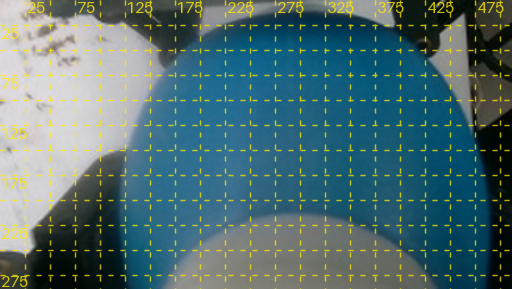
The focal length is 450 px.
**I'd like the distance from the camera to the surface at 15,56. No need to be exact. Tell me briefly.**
Close to 28 cm.

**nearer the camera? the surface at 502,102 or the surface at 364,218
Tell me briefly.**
The surface at 364,218 is closer to the camera.

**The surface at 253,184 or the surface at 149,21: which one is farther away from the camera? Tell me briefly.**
The surface at 149,21 is further.

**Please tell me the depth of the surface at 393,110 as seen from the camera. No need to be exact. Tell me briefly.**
The camera is 7 cm from the surface at 393,110.

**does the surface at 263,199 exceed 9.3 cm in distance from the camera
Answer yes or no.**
No.

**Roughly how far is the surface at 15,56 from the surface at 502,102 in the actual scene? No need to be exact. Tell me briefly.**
About 79 cm.

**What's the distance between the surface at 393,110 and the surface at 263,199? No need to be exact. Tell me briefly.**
Somewhere around 3 cm.

